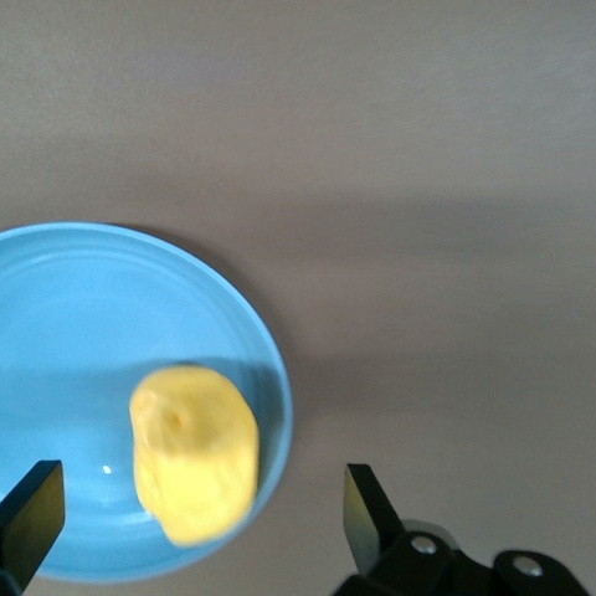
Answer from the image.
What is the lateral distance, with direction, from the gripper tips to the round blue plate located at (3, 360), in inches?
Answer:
Around 4.4 in left.
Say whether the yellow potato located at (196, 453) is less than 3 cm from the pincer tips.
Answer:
Nope
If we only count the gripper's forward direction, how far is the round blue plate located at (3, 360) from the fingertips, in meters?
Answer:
About 0.088 m along the axis.
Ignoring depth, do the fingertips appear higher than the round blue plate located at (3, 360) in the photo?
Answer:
Nope.
